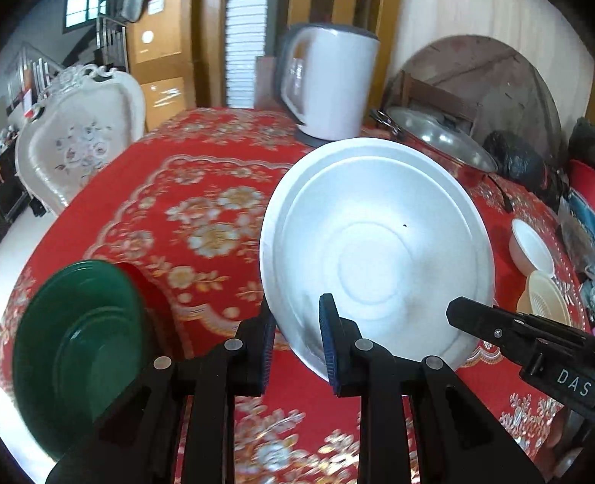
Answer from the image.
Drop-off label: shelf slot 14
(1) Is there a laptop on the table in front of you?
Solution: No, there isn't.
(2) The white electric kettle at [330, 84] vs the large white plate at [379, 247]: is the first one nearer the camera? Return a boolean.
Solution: False
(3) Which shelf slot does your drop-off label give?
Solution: Slot 14
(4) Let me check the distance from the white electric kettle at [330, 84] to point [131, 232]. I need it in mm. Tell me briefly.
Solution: Approximately 386 mm.
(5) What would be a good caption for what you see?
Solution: Gripper holding a white bowl over a table
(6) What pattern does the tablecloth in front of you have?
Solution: It has a floral pattern with flowers and leaves on a red background.
